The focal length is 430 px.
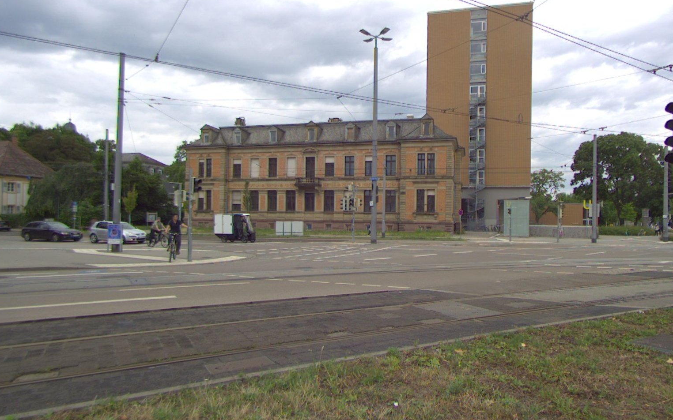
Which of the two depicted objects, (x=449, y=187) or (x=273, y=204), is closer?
(x=449, y=187)

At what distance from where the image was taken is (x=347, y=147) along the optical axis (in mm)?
54231

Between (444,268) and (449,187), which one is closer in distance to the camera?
(444,268)

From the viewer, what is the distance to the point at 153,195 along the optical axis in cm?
6716

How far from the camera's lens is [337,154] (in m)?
54.7

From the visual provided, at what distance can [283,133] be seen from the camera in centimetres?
5830

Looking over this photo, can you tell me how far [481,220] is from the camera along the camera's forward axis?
246ft

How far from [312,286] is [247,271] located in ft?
11.7

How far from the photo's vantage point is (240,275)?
38.4 feet

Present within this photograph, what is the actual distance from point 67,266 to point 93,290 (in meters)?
6.15

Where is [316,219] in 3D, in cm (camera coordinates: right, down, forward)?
(-249, 117, 5527)

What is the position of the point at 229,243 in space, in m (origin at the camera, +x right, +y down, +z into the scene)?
(-6.55, 1.98, 27.14)

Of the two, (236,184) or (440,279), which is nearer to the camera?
(440,279)

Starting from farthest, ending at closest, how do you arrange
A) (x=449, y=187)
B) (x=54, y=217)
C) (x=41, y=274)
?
1. (x=54, y=217)
2. (x=449, y=187)
3. (x=41, y=274)

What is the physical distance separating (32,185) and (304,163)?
3765 centimetres

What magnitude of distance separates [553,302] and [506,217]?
45.5m

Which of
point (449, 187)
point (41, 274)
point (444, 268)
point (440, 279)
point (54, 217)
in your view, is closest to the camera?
point (440, 279)

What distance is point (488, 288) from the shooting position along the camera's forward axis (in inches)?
372

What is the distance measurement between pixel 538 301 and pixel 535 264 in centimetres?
742

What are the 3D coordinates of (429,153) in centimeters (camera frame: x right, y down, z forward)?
(1092, -636, 5074)

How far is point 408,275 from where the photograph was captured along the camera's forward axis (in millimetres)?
11750

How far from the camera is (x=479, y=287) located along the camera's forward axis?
9566mm

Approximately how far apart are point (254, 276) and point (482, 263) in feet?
27.8
